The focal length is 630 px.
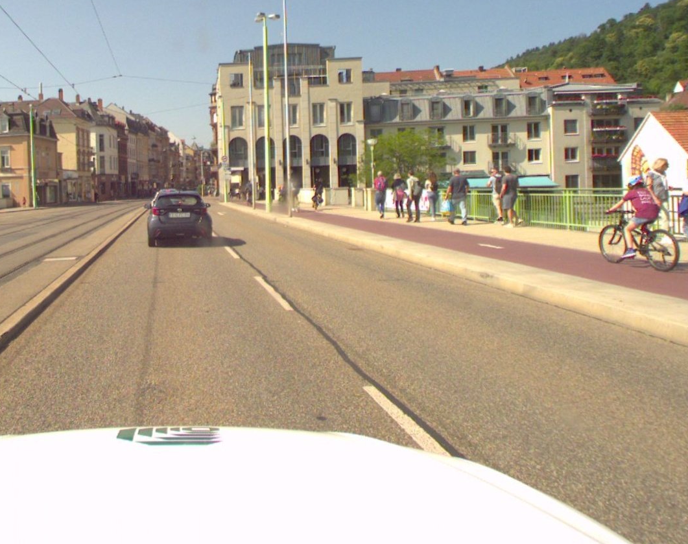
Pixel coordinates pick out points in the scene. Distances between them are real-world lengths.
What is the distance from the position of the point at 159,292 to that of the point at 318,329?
299 centimetres

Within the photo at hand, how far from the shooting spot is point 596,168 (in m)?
71.9

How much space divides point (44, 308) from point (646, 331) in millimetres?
6632

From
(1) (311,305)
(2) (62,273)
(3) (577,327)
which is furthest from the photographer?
(2) (62,273)

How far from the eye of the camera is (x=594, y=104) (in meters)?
70.9

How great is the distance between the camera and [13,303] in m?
7.40

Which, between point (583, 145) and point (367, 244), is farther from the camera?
point (583, 145)

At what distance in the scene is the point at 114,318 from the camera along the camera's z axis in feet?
23.3

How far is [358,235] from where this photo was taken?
18.1 meters

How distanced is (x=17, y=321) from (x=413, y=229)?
14100 mm

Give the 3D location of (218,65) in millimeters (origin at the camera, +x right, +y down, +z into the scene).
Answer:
(-13022, -21448, 64296)

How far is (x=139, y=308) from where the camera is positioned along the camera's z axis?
777 centimetres

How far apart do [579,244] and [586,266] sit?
3.62 metres

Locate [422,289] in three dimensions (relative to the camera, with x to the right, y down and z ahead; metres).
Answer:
(1.02, 0.23, 10.01)

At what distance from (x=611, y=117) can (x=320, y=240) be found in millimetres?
61266

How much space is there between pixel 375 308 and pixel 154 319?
9.05ft

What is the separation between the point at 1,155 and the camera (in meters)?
61.4

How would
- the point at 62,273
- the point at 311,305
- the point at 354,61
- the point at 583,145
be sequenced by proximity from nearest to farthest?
the point at 311,305 < the point at 62,273 < the point at 354,61 < the point at 583,145

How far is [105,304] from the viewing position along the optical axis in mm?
7929

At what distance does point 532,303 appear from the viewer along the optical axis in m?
9.20

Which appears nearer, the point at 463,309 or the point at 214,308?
the point at 214,308

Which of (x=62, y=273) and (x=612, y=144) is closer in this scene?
(x=62, y=273)

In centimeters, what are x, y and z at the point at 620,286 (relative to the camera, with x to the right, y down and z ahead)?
(321, 12, 918)
